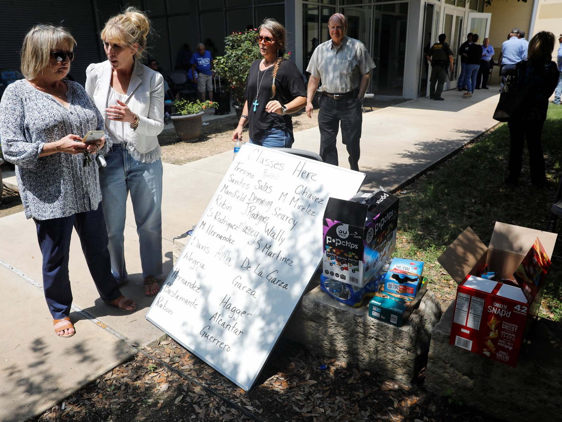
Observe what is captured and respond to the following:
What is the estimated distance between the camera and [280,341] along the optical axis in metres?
2.92

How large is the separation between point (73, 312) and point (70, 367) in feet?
2.14

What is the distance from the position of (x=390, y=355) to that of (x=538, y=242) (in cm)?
105

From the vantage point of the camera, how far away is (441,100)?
1378cm

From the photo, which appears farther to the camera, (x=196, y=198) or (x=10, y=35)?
(x=10, y=35)

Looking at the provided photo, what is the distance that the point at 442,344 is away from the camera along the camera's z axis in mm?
2281

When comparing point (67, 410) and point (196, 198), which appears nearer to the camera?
point (67, 410)

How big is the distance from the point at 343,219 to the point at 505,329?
3.06 feet

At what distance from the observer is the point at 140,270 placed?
12.8 feet

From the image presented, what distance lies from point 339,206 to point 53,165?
1.81m

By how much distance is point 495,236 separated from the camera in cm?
252

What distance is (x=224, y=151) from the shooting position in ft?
26.3

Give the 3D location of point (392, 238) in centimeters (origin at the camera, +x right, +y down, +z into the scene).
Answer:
(71, 17, 266)

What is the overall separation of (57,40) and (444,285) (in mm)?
3298

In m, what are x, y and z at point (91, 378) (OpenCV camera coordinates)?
(-1.16, 1.03, 2.64)

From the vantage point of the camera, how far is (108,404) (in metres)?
2.48

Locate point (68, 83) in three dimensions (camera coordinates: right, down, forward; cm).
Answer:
(-138, -83, 281)

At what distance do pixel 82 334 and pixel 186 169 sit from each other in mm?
4107

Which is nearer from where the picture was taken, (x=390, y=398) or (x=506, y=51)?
(x=390, y=398)

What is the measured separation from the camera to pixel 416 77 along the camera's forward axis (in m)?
14.1

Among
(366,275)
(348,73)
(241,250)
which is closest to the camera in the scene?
(366,275)

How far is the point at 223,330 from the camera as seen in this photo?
2684 mm

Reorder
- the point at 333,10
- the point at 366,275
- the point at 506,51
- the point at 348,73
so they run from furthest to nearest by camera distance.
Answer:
1. the point at 333,10
2. the point at 506,51
3. the point at 348,73
4. the point at 366,275
